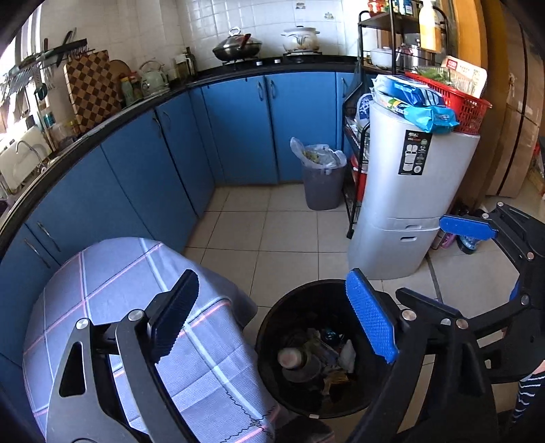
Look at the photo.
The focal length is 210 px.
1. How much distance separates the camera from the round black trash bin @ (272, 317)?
approx. 29.4 cm
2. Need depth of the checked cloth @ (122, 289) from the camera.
approx. 26.5 cm
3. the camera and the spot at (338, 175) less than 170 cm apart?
yes
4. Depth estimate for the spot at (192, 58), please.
approx. 117.6 cm
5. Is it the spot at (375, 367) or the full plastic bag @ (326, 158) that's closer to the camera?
the spot at (375, 367)
